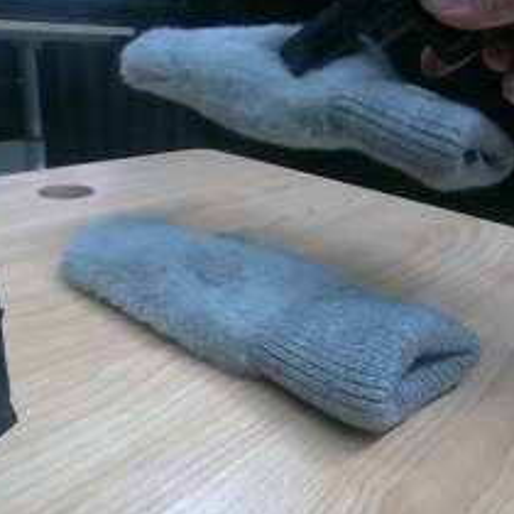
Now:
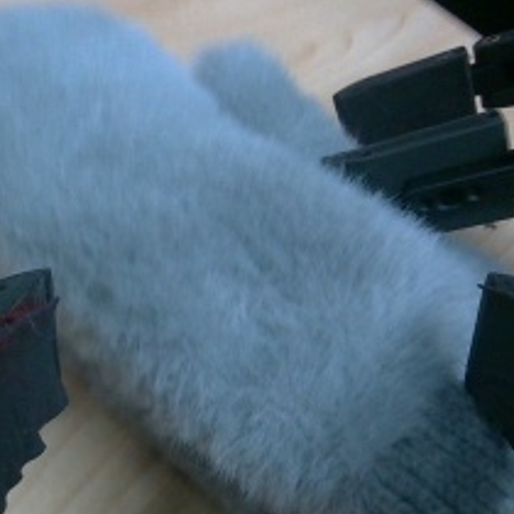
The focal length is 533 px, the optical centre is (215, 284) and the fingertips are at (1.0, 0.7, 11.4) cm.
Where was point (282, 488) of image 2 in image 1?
[244, 259]
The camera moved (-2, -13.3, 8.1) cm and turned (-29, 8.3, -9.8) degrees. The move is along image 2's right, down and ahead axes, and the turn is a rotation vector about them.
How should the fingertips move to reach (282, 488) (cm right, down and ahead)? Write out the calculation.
In image 1: (244, 259)
Lens distortion: small
With the camera's turn undone = (244, 259) rotated by (29, -8.3, 9.8) degrees = (194, -45)
Parallax in y = -45 - 488 = -533 px
Pixels from centre = -45 - 284 = -329 px
Depth = (focal length · move down - pixels from centre · move ahead) / parallax = (533 · (-13.3) - (-329) · 8.1) / (-533) = (-7088.9 - (-2664.9)) / (-533) = -4424 / (-533) = 8.3 cm
Right of the camera = (x - centre x) · depth / focal length = (282 - 215) · 8.3 / 533 = 1.0 cm
Down from the camera = (y - centre y) · depth / focal length = (488 - 284) · 8.3 / 533 = 3.2 cm
From the fingertips = (right, down, depth) - fingertips = (1.0, 3.2, 8.3) - (1.0, 0.7, 11.4) = (0.0, 2.5, -3.1) cm
Between the fingers? maybe
